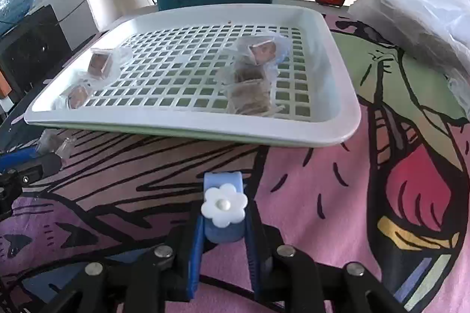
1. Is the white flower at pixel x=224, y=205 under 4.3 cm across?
yep
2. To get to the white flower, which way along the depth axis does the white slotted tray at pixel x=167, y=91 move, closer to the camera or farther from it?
closer
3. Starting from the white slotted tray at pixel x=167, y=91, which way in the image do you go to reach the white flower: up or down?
down
